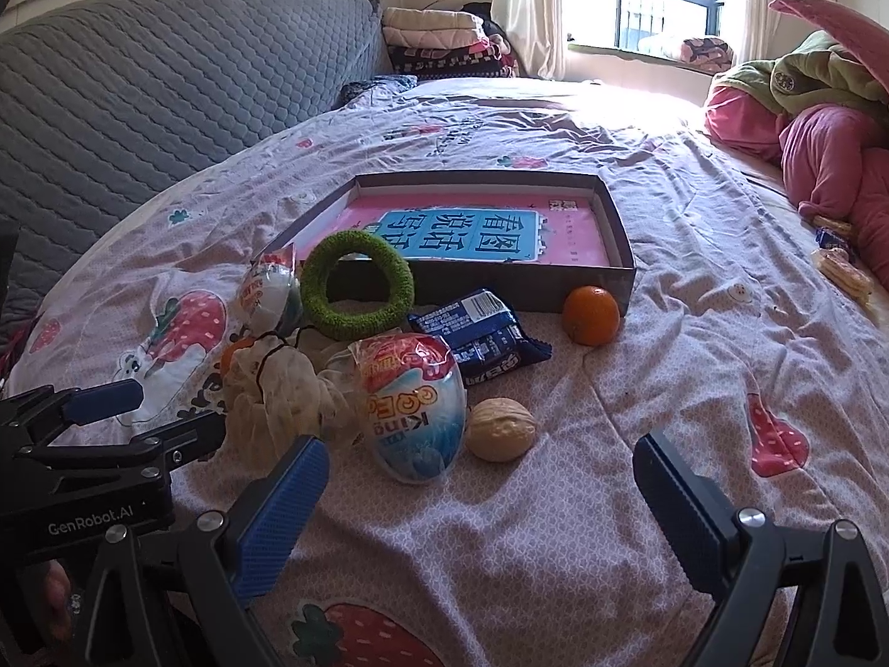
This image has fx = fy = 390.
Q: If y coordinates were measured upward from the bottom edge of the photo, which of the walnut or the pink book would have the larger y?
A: the pink book
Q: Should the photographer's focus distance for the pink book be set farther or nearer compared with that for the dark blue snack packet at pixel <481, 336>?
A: farther
